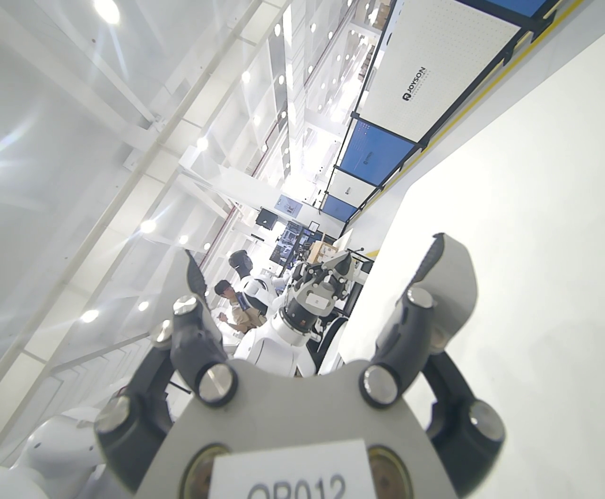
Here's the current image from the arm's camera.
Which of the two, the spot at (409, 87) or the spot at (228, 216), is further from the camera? spot at (228, 216)
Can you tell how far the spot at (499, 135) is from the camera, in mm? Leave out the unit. 375
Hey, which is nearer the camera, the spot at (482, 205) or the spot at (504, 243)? spot at (504, 243)
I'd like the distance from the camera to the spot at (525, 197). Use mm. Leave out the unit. 267
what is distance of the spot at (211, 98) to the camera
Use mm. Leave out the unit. 5742
